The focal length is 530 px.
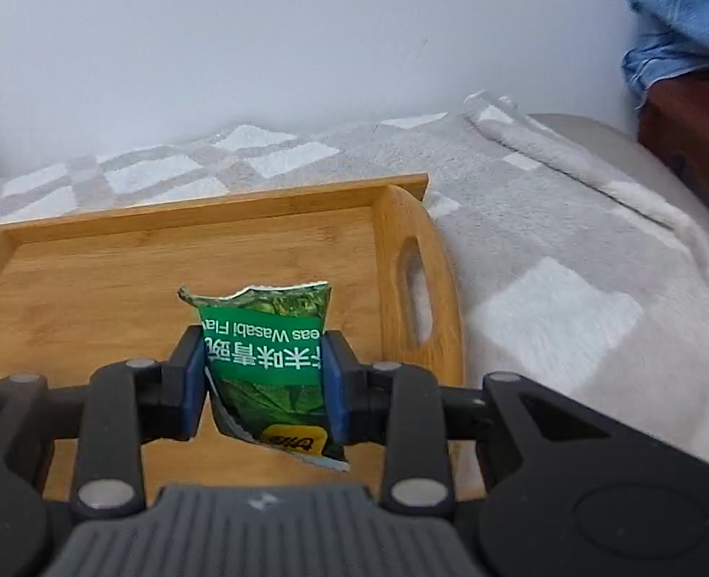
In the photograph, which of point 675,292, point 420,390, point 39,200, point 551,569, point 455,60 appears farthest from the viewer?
point 455,60

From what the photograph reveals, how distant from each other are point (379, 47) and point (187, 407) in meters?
0.550

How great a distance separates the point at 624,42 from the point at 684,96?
5.61 inches

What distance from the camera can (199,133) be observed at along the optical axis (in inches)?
24.47

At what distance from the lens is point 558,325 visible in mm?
286

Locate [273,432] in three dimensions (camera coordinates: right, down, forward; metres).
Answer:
(-0.019, 0.037, 0.131)

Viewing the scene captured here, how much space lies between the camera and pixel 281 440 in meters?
0.132

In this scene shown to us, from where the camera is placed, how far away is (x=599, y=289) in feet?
0.993

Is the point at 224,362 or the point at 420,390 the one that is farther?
the point at 224,362

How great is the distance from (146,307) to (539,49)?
51.2cm

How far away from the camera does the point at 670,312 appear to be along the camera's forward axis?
27.8 cm

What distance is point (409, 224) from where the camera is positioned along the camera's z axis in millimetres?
312

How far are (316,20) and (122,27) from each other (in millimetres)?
230

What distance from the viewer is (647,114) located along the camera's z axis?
52.1cm

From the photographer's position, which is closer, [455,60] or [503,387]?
[503,387]

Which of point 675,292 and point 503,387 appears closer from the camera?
point 503,387

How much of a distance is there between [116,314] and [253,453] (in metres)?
0.145

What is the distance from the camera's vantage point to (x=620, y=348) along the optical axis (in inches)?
10.46

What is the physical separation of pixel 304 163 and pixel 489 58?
263 millimetres

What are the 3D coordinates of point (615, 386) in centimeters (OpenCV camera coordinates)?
(13.3, 5.3, 24.8)

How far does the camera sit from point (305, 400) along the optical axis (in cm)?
13.0

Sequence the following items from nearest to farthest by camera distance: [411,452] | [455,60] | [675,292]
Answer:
1. [411,452]
2. [675,292]
3. [455,60]

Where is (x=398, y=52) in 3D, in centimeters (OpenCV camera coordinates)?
(5.6, -26.2, 56.3)
